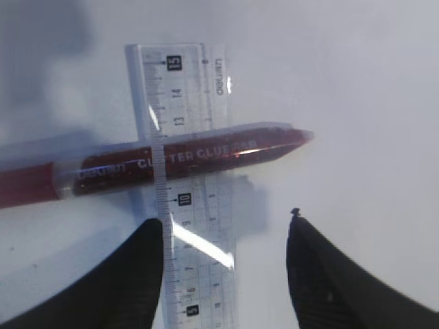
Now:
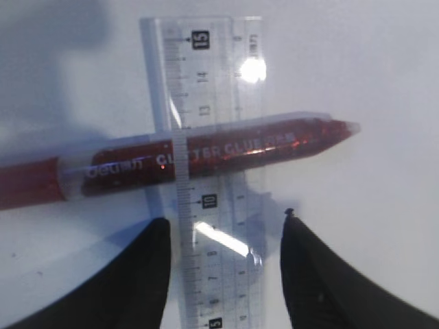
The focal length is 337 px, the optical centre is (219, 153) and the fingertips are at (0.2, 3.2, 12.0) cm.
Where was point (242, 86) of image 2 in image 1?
[210, 101]
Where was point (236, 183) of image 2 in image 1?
[207, 183]
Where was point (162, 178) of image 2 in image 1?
[142, 179]
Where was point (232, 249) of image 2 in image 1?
[206, 241]
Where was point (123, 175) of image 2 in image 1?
[108, 177]
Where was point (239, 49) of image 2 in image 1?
[207, 70]
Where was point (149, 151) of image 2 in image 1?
[131, 156]
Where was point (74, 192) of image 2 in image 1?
[66, 192]
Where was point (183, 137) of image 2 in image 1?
[161, 144]
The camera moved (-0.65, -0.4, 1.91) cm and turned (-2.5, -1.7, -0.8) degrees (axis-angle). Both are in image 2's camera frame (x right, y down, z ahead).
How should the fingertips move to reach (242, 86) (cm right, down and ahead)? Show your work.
In image 1: (210, 101)
Lens distortion: small
With the camera's turn undone = (210, 101) rotated by (2.5, 1.7, 0.8) degrees = (221, 86)
Disparity in x = 221 - 242 = -21 px
Pixels from centre = 221 - 219 = 2 px
Depth = (focal length × move right - pixels from centre × move ahead) / disparity = (337 × (-0.65) - 2 × 1.91) / (-21) = (-219.05 - 3.82) / (-21) = -222.87 / (-21) = 10.6 cm
Right of the camera = (x - centre x) × depth / focal length = (242 - 219) × 10.6 / 337 = 0.7 cm
Down from the camera = (y - centre y) × depth / focal length = (86 - 153) × 10.6 / 337 = -2.1 cm
Offset = (right, down, depth) - fingertips = (0.7, -2.1, 10.6) - (0.2, 3.2, 12.0) = (0.5, -5.3, -1.4) cm
Would the fingertips close on that exact spot? no
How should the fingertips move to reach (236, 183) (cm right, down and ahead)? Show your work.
In image 1: (207, 183)
Lens distortion: small
With the camera's turn undone = (207, 183) rotated by (2.5, 1.7, 0.8) degrees = (217, 168)
Disparity in x = 217 - 236 = -19 px
Pixels from centre = 217 - 219 = -2 px
Depth = (focal length × move right - pixels from centre × move ahead) / disparity = (337 × (-0.65) - (-2) × 1.91) / (-19) = (-219.05 - (-3.82)) / (-19) = -215.23 / (-19) = 11.3 cm
Right of the camera = (x - centre x) × depth / focal length = (236 - 219) × 11.3 / 337 = 0.6 cm
Down from the camera = (y - centre y) × depth / focal length = (183 - 153) × 11.3 / 337 = 1.0 cm
Offset = (right, down, depth) - fingertips = (0.6, 1.0, 11.3) - (0.2, 3.2, 12.0) = (0.4, -2.2, -0.7) cm
Would the fingertips close on that exact spot? no
